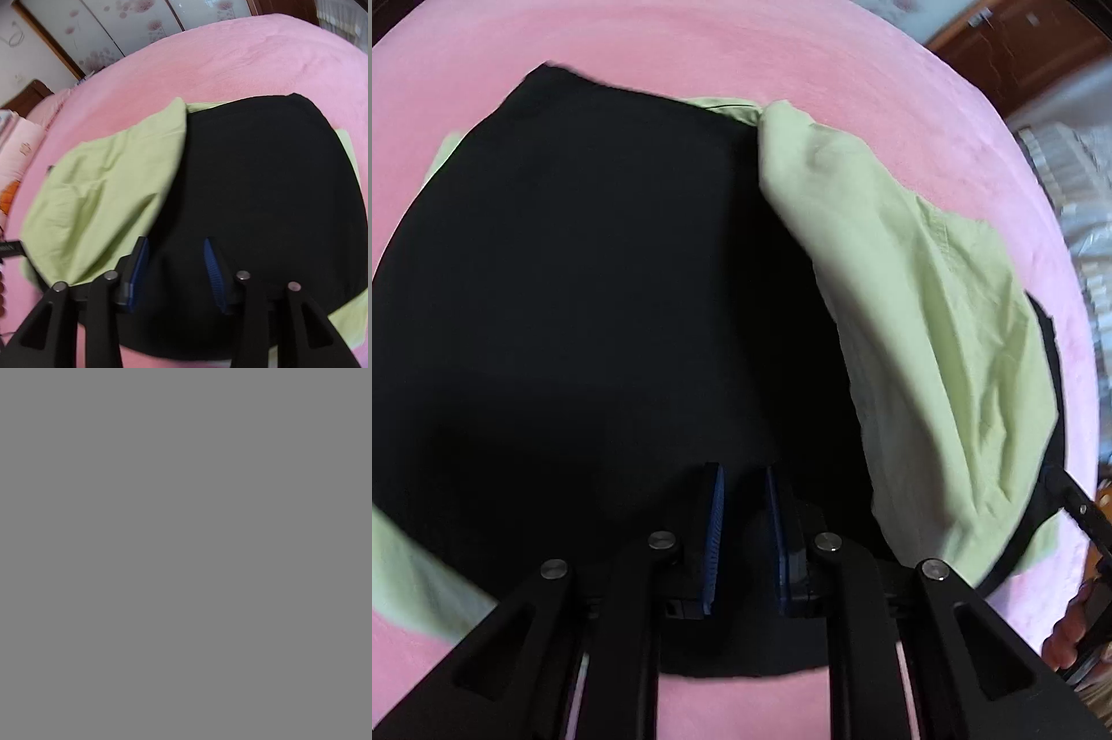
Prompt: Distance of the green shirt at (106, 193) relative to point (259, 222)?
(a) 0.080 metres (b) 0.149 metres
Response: (b)

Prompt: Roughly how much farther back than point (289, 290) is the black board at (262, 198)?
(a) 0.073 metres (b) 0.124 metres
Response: (a)

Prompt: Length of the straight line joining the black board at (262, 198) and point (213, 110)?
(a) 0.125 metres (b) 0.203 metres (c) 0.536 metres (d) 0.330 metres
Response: (a)

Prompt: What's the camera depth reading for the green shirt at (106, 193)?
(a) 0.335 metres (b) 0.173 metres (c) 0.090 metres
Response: (b)

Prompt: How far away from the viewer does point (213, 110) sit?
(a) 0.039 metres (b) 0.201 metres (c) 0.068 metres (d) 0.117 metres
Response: (b)

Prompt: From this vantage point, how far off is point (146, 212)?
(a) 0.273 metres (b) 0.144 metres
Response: (b)

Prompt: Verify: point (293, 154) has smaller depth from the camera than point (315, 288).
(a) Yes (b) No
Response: (b)

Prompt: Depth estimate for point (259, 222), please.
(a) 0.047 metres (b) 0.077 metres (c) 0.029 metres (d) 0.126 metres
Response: (d)

